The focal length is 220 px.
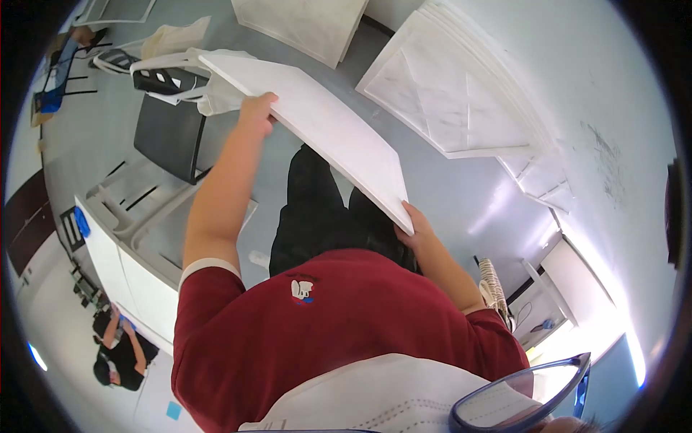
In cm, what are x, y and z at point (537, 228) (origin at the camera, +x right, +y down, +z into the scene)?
(155.7, 10.8, 126.2)

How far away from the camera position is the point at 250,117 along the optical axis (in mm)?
313

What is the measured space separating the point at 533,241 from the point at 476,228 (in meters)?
0.65

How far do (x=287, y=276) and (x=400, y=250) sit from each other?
0.30 meters

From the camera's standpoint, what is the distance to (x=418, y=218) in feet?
1.50

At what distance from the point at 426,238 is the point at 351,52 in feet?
2.85

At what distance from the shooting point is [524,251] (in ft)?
4.35

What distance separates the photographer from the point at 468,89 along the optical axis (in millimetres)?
510

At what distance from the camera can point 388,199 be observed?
0.44 meters

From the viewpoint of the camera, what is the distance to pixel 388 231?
19.03 inches

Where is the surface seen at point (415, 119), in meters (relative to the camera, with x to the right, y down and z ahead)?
(0.320, -0.421, 0.880)

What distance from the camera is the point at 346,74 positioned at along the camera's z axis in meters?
0.88

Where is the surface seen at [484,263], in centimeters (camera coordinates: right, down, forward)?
(89.2, 30.8, 117.9)

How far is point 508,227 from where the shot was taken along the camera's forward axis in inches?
50.69

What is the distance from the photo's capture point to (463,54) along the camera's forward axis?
386 mm

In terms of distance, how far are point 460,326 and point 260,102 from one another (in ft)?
1.40
